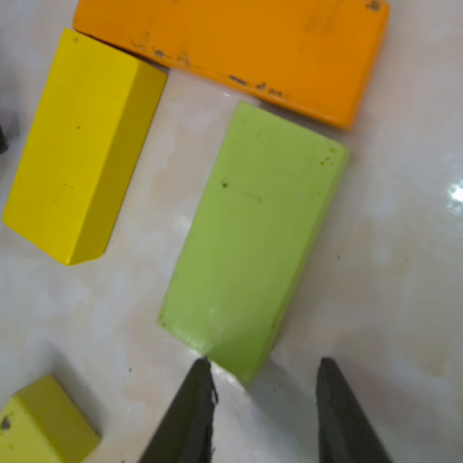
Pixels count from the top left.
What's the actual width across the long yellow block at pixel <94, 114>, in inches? 1.3in.
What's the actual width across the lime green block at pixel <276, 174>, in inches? 1.2in.
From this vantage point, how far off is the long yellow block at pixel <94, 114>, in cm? 10.3cm.
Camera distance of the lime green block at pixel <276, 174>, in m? 0.087m.
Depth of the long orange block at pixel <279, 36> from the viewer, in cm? 8.9cm.
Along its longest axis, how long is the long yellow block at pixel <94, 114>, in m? 0.059m.
